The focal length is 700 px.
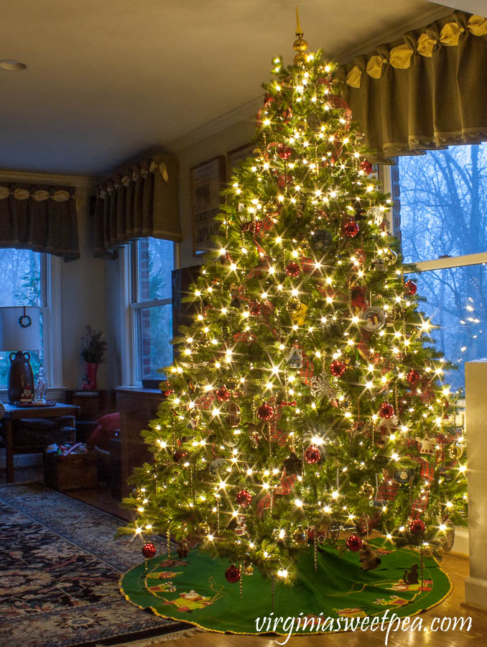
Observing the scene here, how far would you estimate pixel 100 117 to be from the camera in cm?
484

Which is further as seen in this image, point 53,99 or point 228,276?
point 53,99

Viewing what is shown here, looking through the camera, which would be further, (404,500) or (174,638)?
(404,500)

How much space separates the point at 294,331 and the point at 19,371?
3.80 meters

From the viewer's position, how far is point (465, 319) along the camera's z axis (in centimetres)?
339

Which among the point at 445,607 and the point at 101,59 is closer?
the point at 445,607

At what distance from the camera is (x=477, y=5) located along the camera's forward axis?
8.27 feet

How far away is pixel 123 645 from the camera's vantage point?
2.30 meters

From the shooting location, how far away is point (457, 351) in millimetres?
3430

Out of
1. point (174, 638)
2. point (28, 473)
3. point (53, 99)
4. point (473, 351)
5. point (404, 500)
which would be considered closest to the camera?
point (174, 638)

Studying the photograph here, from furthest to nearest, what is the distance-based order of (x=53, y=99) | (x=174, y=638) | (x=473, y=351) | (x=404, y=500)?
(x=53, y=99) → (x=473, y=351) → (x=404, y=500) → (x=174, y=638)

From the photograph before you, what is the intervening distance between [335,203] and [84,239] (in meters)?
4.27

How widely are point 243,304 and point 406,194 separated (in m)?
1.32

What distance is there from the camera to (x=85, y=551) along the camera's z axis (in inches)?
137

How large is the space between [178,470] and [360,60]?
7.51 ft

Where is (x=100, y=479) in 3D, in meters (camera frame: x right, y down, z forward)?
(-1.12, 1.23, 5.53)

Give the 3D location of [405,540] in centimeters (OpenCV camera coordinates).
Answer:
(64, 86, 278)

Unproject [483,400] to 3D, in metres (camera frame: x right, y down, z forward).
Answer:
(0.91, 0.29, 2.66)

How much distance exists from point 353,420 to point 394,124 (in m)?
1.59

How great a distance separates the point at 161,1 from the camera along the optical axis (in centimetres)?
320

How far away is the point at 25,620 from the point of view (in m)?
2.55

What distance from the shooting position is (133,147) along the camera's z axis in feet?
18.5

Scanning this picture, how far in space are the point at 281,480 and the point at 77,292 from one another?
14.7 feet
